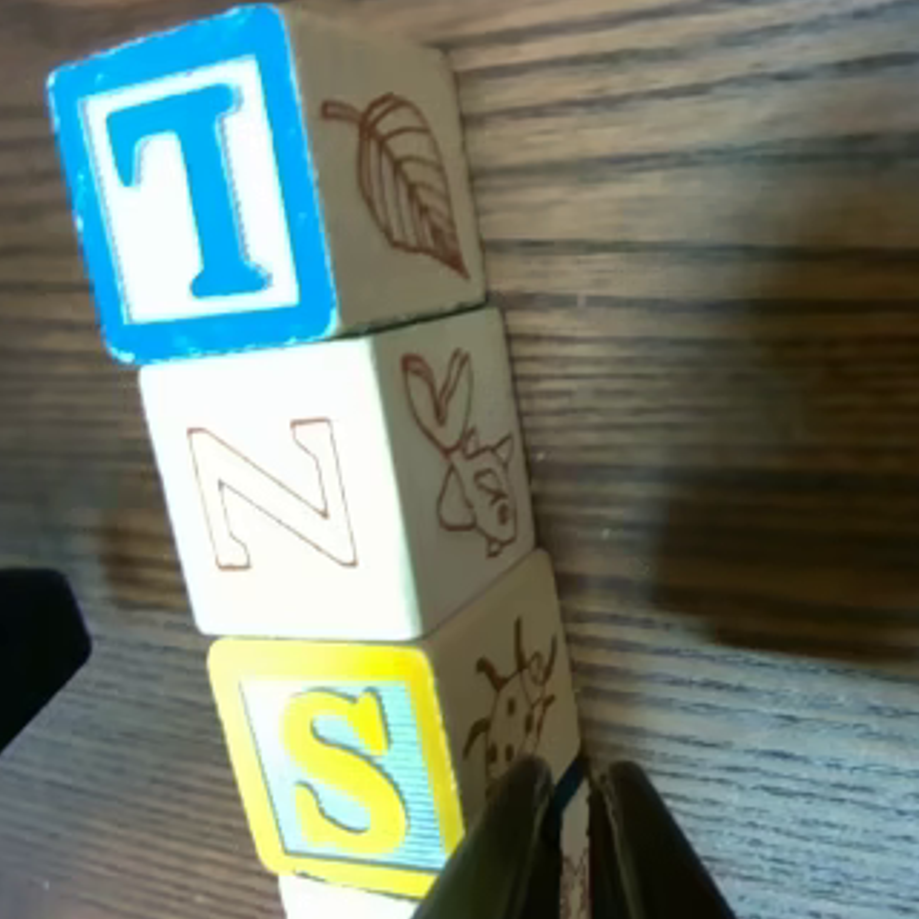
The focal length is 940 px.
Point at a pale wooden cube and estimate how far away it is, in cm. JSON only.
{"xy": [337, 446], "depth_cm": 9.0}
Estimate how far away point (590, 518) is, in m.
0.12
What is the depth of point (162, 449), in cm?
9.8
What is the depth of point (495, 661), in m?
0.10
